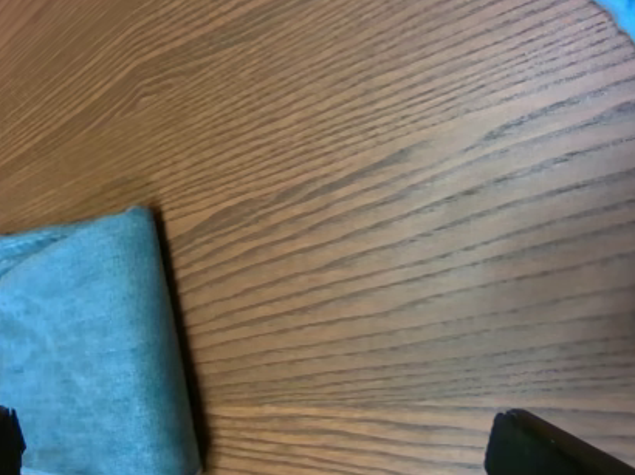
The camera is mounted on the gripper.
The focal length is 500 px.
In the gripper's forward direction, the gap from the tips to the denim at (19, 321) measures 0.27 m.
The side offset from the fingertips to the denim at (19, 321) works out to 0.19 m to the left.
